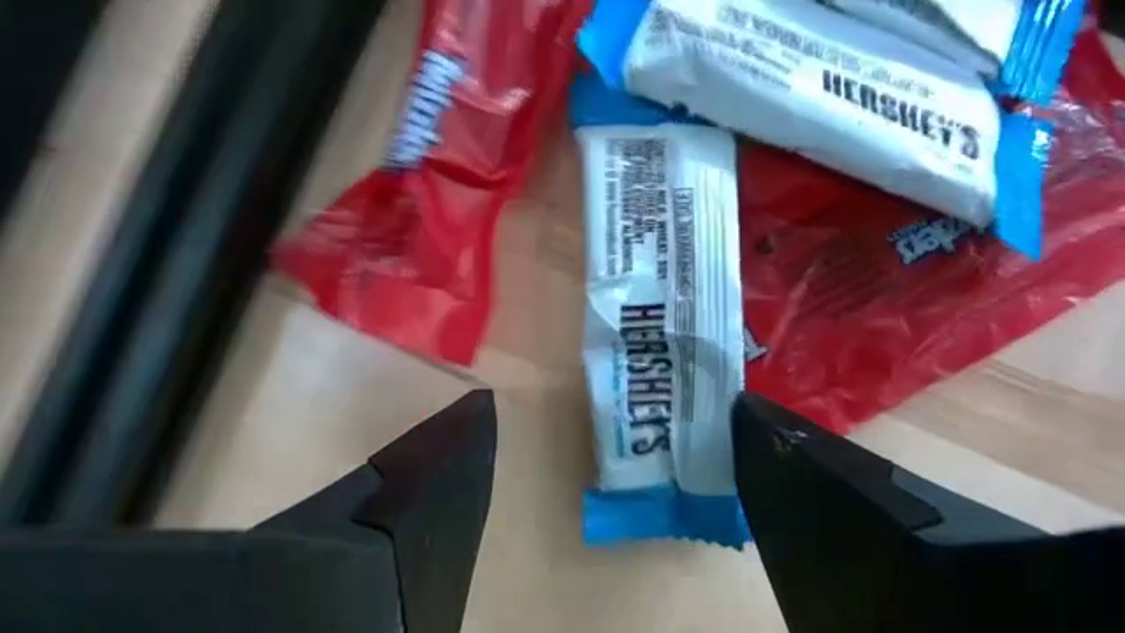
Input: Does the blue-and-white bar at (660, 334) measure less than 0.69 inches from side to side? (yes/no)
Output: No
